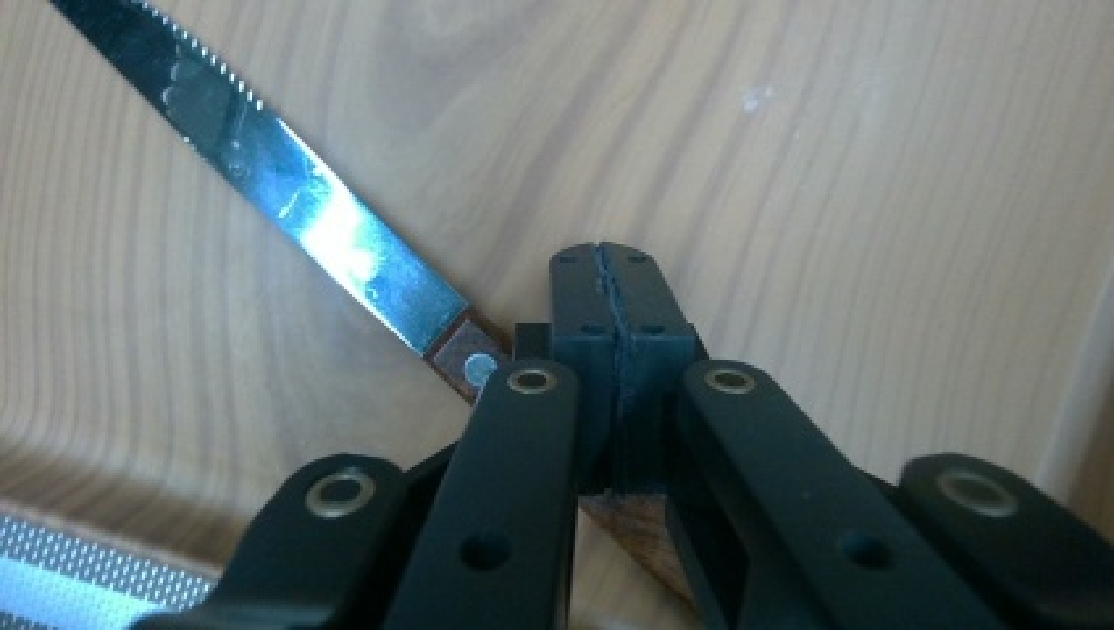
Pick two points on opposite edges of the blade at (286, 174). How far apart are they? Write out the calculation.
True size ~ 1.5 cm
Edges: (256, 206), (311, 149)
Size in the image = sqrt((311 - 256)**2 + (206 - 149)**2) = 79 px
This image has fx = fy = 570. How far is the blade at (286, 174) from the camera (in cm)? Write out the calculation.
Depth = focal length * true size / size in the image = 570 * 1.5 / 79 = 10.8 cm
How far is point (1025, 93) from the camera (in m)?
0.109
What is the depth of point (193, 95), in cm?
11.0
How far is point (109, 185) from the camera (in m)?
0.111
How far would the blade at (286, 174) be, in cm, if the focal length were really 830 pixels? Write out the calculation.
Depth = focal length * true size / size in the image = 830 * 1.5 / 79 = 15.8 cm
